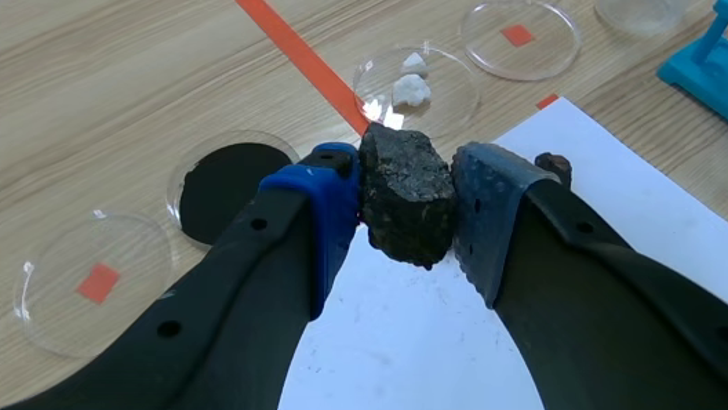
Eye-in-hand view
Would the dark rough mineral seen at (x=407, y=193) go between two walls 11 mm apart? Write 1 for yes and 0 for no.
0
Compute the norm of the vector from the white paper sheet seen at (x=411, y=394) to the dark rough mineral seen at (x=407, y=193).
177 mm
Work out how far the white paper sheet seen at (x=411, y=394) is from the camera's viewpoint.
279 mm
